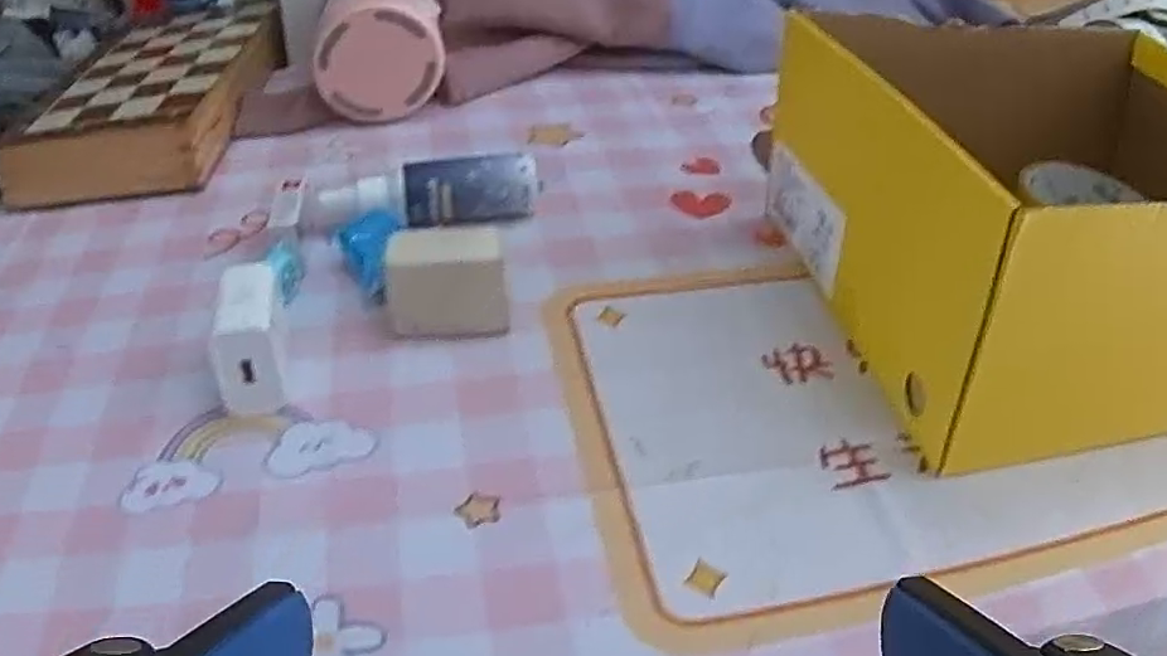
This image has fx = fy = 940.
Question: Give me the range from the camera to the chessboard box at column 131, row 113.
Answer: 52.4 cm.

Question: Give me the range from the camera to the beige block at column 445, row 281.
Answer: 40.4 cm.

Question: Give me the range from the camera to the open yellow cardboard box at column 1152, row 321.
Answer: 31.8 cm.

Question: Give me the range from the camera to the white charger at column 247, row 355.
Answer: 35.9 cm.

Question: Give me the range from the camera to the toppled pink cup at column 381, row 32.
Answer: 56.8 cm.

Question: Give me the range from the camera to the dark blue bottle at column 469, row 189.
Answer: 48.7 cm.

